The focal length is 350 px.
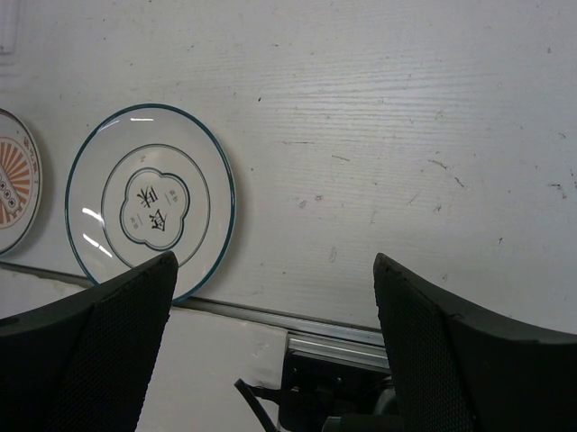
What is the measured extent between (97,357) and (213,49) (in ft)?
1.07

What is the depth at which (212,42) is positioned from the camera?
344 mm

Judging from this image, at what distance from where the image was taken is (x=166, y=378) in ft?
1.15

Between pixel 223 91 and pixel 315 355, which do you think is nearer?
pixel 315 355

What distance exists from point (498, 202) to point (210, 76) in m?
0.28

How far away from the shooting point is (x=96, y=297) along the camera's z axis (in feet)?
0.32

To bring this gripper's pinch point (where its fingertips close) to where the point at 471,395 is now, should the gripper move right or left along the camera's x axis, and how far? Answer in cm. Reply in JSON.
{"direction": "right", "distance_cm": 4.0}

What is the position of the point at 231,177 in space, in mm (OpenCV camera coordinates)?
(-52, -39, 318)

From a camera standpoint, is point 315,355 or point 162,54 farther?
point 162,54

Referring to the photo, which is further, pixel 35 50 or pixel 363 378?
pixel 35 50

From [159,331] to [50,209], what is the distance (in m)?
0.36

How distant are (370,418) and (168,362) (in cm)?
22.8

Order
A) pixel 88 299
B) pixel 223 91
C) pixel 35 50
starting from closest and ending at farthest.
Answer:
pixel 88 299, pixel 223 91, pixel 35 50

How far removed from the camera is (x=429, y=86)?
28.4cm

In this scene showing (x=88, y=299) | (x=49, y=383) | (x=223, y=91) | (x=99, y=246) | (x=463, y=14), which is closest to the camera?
(x=49, y=383)

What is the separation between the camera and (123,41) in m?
0.38

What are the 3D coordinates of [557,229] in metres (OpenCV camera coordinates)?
(0.198, 0.006, 0.257)

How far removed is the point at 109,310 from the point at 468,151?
0.27 metres

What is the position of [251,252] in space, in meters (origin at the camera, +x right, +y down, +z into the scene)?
(-0.034, 0.029, 0.330)

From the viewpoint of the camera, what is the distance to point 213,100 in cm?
34.3

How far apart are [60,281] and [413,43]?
435 millimetres

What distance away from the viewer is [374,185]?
0.30 metres

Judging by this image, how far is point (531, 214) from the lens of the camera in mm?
262

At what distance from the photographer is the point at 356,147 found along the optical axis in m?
0.30

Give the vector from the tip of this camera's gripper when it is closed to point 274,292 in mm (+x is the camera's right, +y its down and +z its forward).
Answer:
(-7, 48, 174)

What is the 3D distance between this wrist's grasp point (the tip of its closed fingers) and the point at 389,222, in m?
0.17

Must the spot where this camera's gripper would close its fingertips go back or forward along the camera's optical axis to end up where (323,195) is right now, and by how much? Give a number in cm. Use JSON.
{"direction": "forward", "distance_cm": 16.1}
